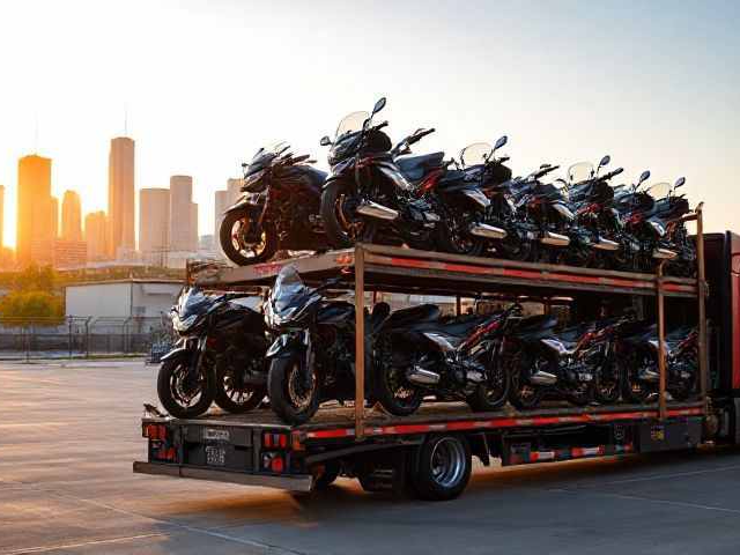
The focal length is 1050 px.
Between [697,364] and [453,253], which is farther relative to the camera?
[697,364]

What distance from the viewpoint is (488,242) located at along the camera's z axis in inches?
482

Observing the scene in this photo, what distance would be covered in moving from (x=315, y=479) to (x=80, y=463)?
521cm

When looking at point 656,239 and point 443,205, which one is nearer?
point 443,205

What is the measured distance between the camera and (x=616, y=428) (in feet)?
41.8

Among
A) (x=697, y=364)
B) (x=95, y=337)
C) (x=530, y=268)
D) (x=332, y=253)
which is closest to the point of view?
(x=332, y=253)

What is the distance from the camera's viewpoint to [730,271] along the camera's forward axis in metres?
14.8

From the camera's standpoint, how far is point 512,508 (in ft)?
33.7

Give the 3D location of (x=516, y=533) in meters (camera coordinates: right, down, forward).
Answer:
(1.23, 2.16, 8.89)

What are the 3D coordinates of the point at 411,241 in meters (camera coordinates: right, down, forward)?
(0.44, -0.39, 11.16)

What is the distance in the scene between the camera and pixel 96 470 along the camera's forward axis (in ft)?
41.9

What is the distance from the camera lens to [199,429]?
993cm

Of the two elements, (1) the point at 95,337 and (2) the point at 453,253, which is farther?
(1) the point at 95,337

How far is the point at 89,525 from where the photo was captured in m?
9.10

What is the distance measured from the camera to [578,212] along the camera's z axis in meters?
13.9

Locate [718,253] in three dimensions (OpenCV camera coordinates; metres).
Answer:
(4.94, -0.34, 14.99)

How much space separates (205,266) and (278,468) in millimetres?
3318

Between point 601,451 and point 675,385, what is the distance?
2418mm

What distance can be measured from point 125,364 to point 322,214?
3671 cm

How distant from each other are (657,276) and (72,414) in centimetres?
1231

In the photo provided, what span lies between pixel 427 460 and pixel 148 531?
9.25 ft

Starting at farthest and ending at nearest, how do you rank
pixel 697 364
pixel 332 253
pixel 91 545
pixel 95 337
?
pixel 95 337
pixel 697 364
pixel 332 253
pixel 91 545

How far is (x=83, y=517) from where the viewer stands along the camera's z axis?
9.49m
